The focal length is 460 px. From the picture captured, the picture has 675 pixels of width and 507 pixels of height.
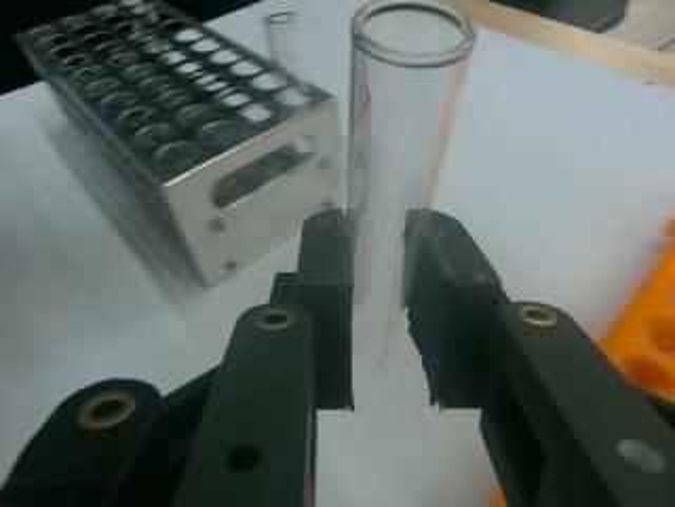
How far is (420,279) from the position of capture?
0.088 meters

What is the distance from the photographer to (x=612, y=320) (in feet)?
0.726

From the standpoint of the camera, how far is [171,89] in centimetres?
25.7

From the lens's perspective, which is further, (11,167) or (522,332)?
(11,167)

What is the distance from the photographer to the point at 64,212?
31.1 centimetres

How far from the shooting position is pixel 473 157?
12.36 inches

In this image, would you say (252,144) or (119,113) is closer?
(252,144)

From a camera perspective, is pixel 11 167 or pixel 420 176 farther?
pixel 11 167

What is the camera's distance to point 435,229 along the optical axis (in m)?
0.091

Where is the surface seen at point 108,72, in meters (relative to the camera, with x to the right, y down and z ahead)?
(-0.138, -0.109, 0.277)

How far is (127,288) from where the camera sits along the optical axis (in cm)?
26.2

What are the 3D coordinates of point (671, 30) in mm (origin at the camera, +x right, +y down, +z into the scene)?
(1403, -934, 1883)

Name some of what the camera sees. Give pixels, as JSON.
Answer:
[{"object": "clear glass test tube", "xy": [393, 159]}]

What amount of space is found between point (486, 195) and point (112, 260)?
9.18 inches

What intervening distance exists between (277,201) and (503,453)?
200 mm

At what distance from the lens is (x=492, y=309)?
77 millimetres

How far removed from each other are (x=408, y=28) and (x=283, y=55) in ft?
0.604

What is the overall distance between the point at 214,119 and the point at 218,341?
0.113 meters
